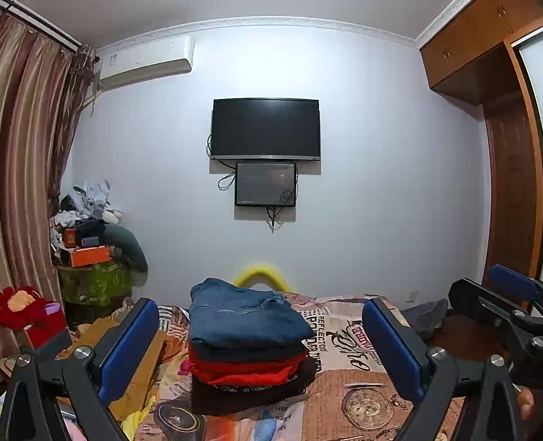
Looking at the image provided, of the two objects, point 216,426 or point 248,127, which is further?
point 248,127

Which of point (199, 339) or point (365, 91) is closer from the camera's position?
point (199, 339)

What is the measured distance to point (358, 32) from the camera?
152.5cm

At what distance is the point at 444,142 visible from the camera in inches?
63.87

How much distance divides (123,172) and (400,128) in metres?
2.148

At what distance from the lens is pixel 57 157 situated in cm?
133.0

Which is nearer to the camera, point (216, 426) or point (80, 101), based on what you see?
point (216, 426)

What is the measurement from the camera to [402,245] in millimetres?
1699

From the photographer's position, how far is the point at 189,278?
169.1 cm

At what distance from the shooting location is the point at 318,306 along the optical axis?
0.916 meters

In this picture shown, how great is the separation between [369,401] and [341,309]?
1.577ft

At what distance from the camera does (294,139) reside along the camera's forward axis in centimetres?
154.7

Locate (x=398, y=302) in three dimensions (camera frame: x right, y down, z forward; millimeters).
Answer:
(1058, 659, 1747)

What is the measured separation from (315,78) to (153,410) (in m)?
1.981

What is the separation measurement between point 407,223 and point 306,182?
85.7cm

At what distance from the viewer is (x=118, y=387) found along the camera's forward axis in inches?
2.60

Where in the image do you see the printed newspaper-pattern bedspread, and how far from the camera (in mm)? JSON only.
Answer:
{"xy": [360, 405], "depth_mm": 423}

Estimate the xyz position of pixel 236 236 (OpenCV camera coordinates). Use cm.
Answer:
(-24.2, 11.2, 167.1)
